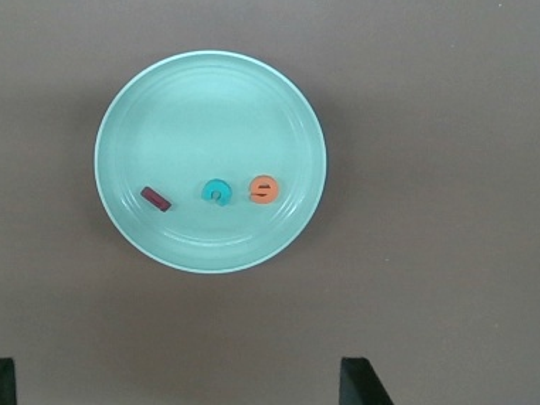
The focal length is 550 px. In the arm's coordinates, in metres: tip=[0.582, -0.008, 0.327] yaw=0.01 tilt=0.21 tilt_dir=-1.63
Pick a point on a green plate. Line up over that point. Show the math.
Green plate: at (204, 116)
Spot straight below the gripper: (207, 121)
Error right in the image: about -0.002 m
Error up in the image: about 0.004 m
Image right, in the arm's axes = (cos(yaw), sin(yaw)) = (cos(0.01), sin(0.01)) = (1.000, 0.010)
Image up, in the arm's axes = (-sin(yaw), cos(yaw)) = (-0.010, 1.000)
Move = error right * image right + error up * image up = -0.002 * (1.000, 0.010) + 0.004 * (-0.010, 1.000) = (-0.002, 0.004) m
Goal = tip + move = (0.582, -0.008) + (-0.002, 0.004) = (0.580, -0.004) m
Distance to move = sqrt((-0.002)^2 + 0.004^2) = 0.004 m
Already lined up (within 0.02 m)? 0.004 < 0.02, so yes
